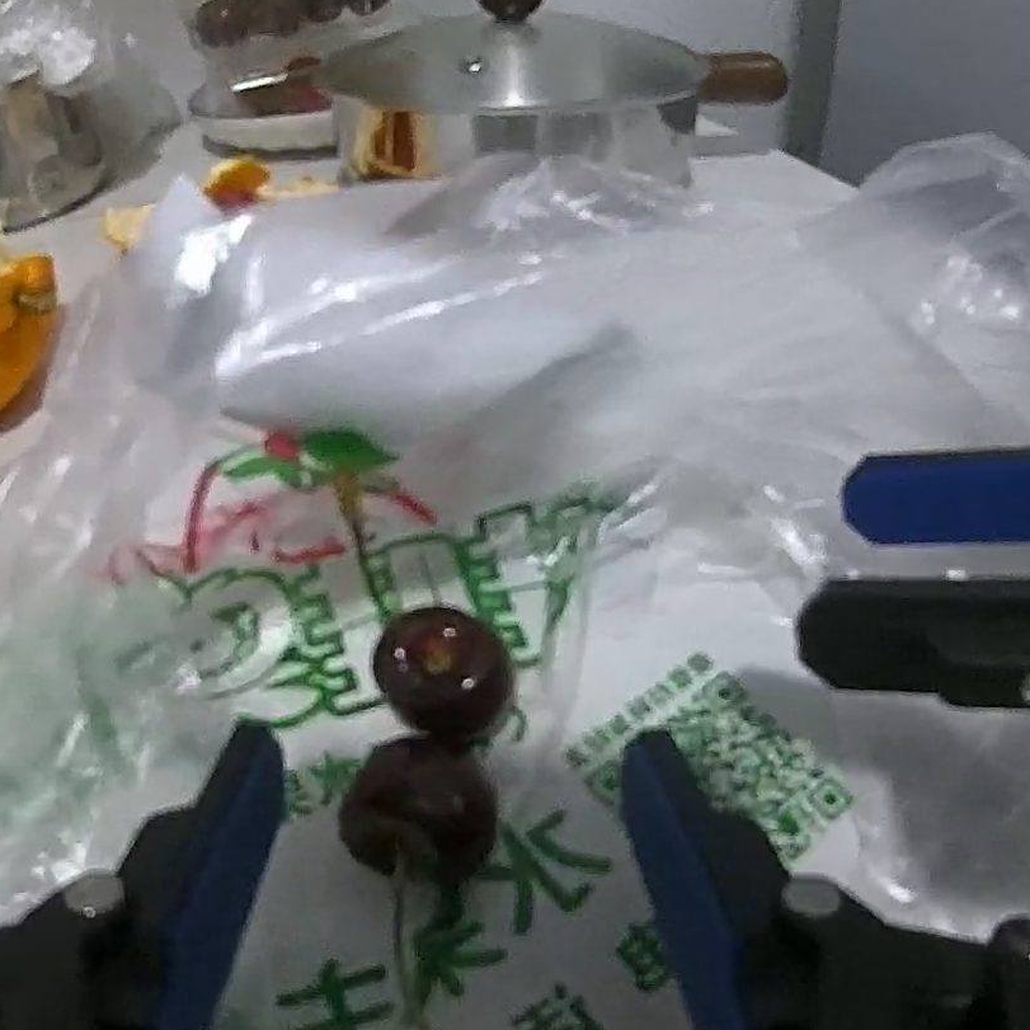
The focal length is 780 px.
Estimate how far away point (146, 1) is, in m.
0.388
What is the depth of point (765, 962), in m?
0.067
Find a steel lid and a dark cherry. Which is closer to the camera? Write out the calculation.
Steel lid: at (498, 61), depth ≈ 25.9 cm
Dark cherry: at (421, 800), depth ≈ 12.8 cm
Compare the depths: 12.8 < 25.9
Closer: dark cherry
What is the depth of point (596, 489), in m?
0.181
